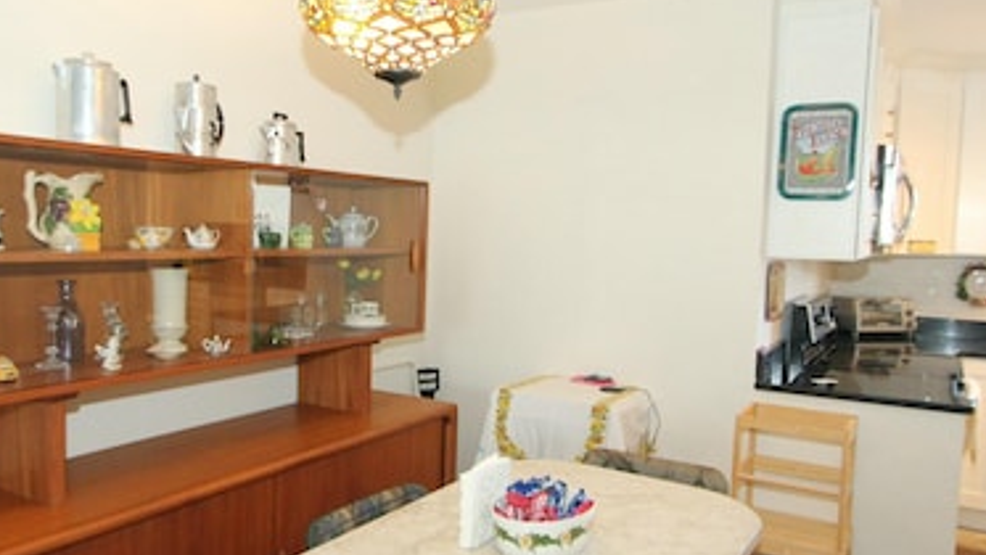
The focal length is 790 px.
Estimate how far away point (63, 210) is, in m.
2.16
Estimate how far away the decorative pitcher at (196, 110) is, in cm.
250.0
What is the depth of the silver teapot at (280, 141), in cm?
284.8
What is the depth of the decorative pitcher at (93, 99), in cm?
217.2
